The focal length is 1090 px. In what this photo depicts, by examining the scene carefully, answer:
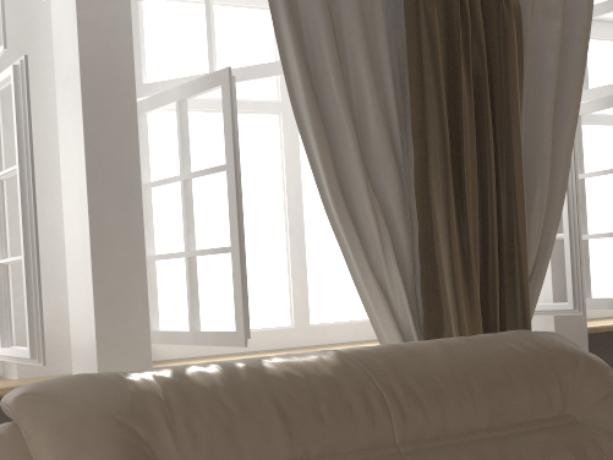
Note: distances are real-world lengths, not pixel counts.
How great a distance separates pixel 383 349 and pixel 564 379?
54cm

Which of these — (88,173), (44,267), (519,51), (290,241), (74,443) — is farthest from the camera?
(290,241)

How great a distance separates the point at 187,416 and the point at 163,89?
6.33 feet

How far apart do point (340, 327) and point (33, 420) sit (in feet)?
8.07

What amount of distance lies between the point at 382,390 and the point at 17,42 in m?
1.89

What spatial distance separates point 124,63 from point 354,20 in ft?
2.54

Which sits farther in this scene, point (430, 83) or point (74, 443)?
point (430, 83)

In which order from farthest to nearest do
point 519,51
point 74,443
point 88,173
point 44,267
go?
point 519,51, point 44,267, point 88,173, point 74,443

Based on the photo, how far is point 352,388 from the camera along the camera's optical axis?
2.67m

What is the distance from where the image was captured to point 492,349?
306 cm

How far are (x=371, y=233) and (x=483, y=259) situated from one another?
0.49 metres

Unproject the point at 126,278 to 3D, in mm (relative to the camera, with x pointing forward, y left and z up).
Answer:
(3516, 588, -157)

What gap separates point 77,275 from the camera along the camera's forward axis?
353cm

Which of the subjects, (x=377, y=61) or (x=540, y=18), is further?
(x=540, y=18)

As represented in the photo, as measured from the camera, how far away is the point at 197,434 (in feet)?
7.77

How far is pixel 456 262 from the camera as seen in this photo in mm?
3680

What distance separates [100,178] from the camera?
3488 mm

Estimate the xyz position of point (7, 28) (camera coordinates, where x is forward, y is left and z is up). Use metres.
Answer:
(3.72, 1.03, 0.70)

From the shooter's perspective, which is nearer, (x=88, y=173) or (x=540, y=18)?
(x=88, y=173)

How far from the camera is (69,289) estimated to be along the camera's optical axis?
3.59m

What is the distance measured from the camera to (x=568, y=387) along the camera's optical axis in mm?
3076

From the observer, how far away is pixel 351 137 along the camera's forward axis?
11.9 feet

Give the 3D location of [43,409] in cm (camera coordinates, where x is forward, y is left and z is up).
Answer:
(229, 57, -39)
